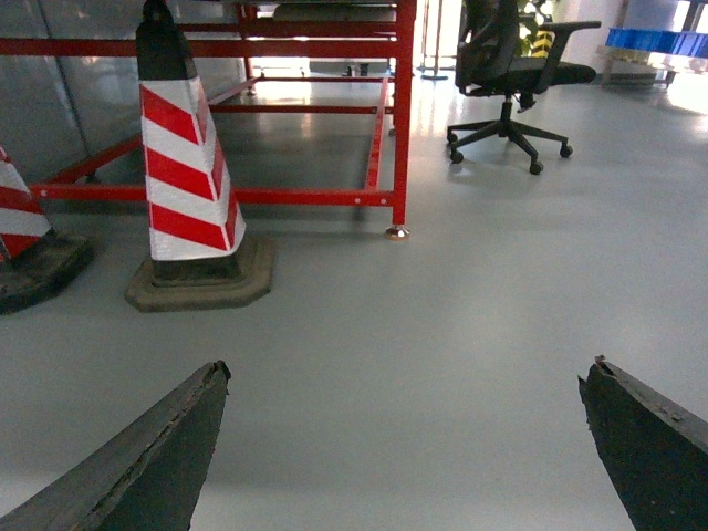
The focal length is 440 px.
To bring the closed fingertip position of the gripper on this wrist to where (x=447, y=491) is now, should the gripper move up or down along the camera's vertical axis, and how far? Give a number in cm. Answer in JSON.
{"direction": "down", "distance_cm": 32.3}

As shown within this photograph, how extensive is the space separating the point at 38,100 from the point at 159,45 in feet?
3.335

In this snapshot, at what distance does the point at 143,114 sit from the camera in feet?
3.201

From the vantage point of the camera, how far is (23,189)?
45.52 inches

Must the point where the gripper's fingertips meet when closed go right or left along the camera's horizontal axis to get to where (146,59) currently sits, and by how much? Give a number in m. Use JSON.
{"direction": "left", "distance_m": 0.459}

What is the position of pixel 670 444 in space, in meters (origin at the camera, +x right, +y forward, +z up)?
(0.052, 0.073, -0.028)

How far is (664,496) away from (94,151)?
2262 mm

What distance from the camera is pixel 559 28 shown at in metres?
1.760

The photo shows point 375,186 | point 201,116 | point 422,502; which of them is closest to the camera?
point 422,502

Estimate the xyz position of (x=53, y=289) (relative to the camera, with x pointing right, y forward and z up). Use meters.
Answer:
(-0.790, 1.140, -0.038)

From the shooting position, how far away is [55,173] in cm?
170.0

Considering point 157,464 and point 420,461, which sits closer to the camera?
point 157,464

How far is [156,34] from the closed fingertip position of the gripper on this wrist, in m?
1.062

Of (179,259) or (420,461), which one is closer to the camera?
(420,461)

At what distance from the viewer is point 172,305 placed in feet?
3.560

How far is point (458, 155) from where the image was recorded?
2072mm

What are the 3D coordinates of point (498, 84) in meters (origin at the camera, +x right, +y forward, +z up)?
(0.604, 1.910, 0.827)

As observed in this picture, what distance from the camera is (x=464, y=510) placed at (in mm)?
674

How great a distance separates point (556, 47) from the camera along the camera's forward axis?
1801 mm

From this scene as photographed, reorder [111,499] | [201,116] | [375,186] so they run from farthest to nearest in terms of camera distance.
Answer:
1. [375,186]
2. [201,116]
3. [111,499]

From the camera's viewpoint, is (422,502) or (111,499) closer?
(111,499)

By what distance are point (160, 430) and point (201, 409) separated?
13mm

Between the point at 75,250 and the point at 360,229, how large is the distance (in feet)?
2.744

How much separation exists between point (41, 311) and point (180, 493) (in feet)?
4.134

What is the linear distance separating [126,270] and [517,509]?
3.753 feet

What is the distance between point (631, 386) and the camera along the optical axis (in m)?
0.085

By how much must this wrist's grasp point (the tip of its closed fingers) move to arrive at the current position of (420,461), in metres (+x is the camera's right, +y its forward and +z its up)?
(0.095, 0.642, -0.294)
